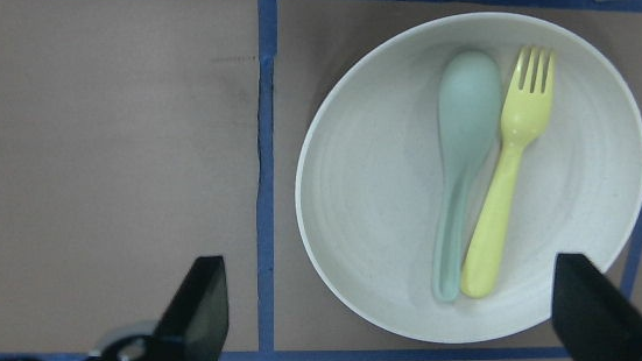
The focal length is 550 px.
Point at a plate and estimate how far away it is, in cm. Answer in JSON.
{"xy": [369, 174], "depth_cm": 32.4}
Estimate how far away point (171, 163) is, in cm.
31.1
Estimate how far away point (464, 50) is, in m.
0.298
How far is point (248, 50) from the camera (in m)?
0.294
